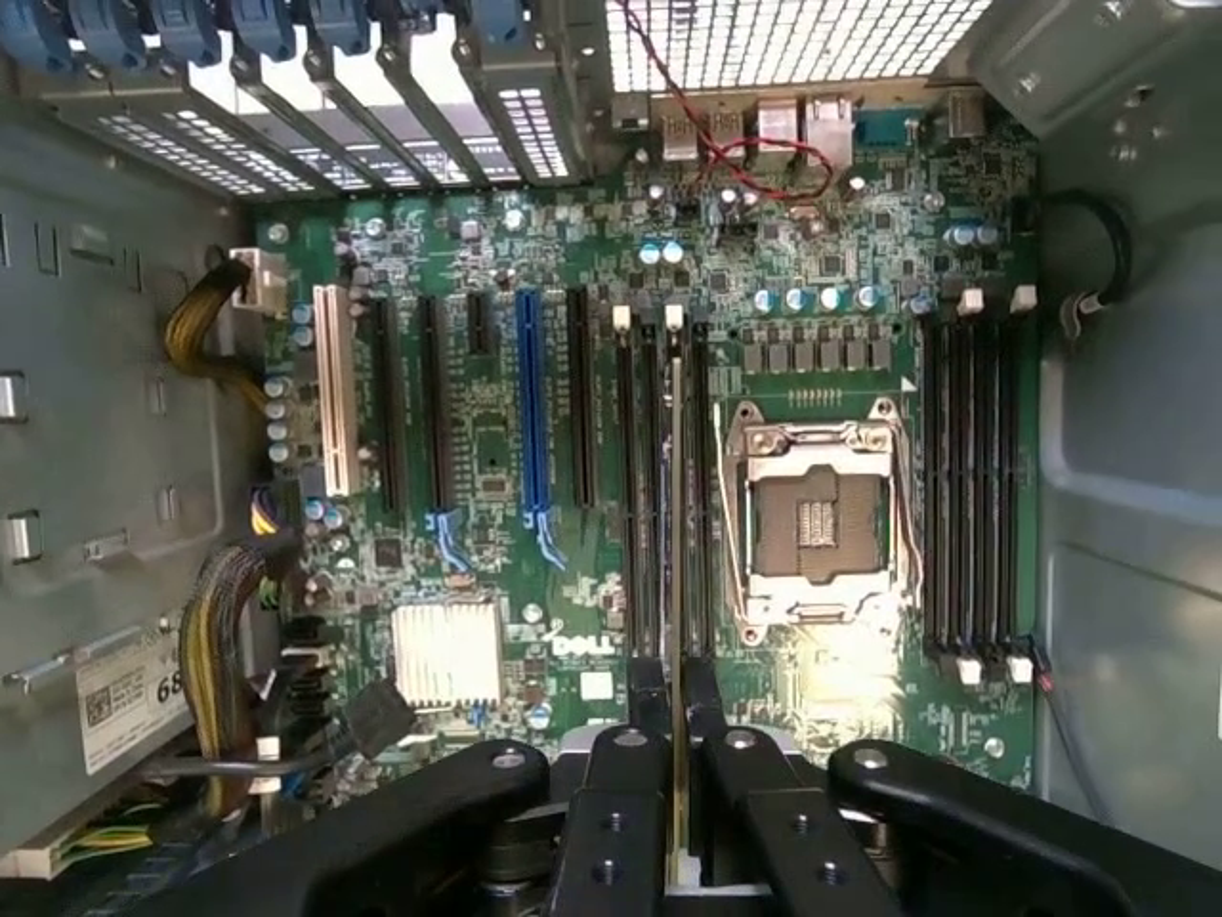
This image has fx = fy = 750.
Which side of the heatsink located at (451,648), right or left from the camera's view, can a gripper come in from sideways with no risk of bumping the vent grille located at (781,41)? left
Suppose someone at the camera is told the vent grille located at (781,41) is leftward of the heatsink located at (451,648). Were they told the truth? no
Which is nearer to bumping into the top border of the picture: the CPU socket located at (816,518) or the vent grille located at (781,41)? the vent grille
